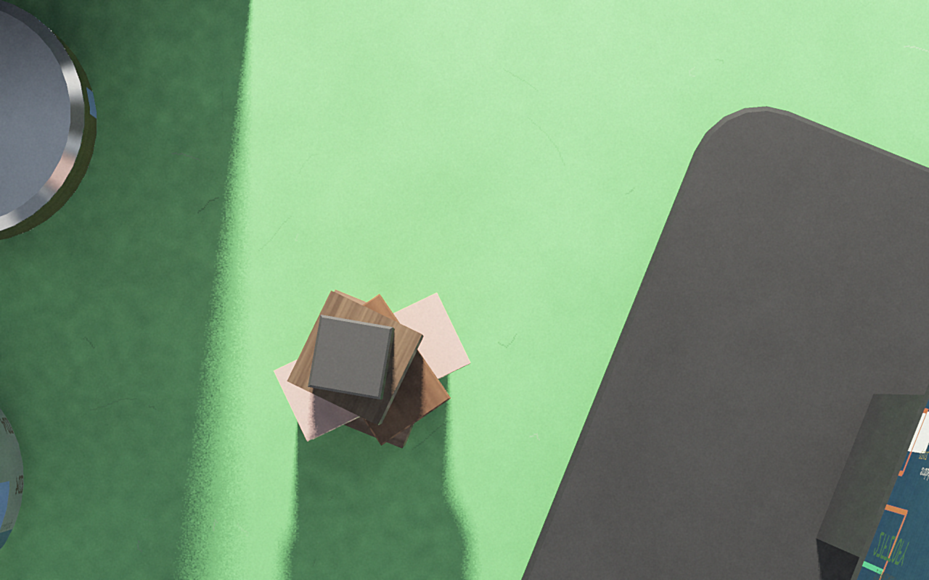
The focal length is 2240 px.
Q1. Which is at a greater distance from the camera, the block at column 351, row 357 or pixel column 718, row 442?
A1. Pixel column 718, row 442.

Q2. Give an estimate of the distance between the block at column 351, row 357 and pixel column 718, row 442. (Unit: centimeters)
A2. ~19 centimetres.

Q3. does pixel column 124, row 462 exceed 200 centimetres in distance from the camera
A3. No.

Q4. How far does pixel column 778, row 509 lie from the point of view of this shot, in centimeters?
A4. ~79 centimetres.

